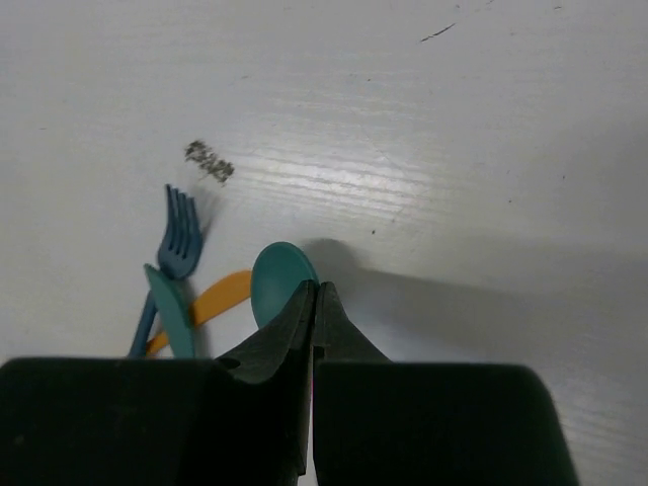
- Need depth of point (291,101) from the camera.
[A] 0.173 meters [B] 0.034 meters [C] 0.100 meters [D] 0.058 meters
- A
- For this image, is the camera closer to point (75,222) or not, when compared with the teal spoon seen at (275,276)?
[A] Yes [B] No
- B
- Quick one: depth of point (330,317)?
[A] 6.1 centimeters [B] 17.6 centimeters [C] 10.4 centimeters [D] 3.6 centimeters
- C
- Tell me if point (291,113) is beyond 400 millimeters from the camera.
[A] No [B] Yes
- A
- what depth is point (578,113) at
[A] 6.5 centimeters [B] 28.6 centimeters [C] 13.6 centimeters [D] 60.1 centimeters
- C
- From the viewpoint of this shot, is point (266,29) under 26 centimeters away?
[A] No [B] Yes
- B
